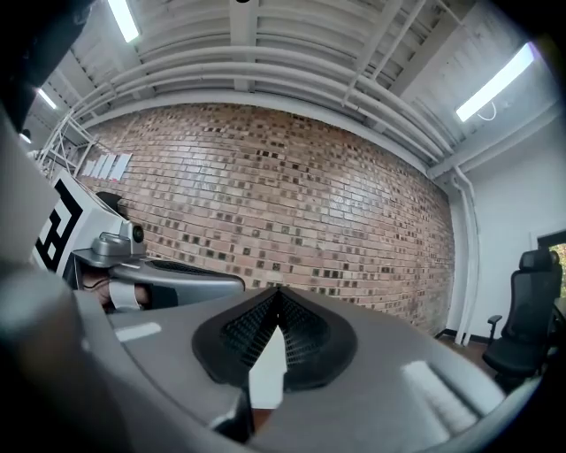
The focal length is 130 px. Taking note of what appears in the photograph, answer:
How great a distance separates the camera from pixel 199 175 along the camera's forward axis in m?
0.81

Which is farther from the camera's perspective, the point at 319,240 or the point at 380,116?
the point at 380,116

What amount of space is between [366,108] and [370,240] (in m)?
1.31

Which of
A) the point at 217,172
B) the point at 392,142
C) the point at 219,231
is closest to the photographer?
the point at 219,231

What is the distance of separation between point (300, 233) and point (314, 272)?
0.26 m

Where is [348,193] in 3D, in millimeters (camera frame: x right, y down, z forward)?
(519, -209, 928)

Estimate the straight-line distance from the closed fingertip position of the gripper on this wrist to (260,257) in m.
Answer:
0.68

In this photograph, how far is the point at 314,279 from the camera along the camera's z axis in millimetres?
764

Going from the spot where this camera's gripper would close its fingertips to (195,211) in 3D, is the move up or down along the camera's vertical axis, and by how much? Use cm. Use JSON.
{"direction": "up", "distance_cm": 11.7}

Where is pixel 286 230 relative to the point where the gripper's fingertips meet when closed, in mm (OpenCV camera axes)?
(45, 4, 701)

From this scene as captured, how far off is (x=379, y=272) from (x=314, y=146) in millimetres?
1105

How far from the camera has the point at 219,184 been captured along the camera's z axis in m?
0.81

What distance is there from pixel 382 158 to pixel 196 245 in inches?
69.52

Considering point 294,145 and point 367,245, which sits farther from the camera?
point 294,145

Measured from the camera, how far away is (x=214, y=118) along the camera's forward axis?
36.62 inches

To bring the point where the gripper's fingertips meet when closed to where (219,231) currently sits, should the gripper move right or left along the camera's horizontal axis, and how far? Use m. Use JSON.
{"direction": "left", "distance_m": 0.351}

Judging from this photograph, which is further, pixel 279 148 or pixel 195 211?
pixel 279 148

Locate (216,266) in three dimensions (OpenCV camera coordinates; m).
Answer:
(-0.369, 0.265, 0.709)

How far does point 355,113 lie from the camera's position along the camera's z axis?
129.8 cm

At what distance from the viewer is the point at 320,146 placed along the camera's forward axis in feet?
3.25

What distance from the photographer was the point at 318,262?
2.592ft

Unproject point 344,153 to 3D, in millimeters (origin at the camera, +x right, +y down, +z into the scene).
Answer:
(557, -583, 1013)

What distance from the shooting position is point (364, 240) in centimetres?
86.5

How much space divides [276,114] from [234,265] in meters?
1.27

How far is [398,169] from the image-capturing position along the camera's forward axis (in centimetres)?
110.1

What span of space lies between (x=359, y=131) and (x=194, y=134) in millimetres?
1568

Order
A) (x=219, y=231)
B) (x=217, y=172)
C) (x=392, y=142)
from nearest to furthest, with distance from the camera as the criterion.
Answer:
(x=219, y=231) → (x=217, y=172) → (x=392, y=142)
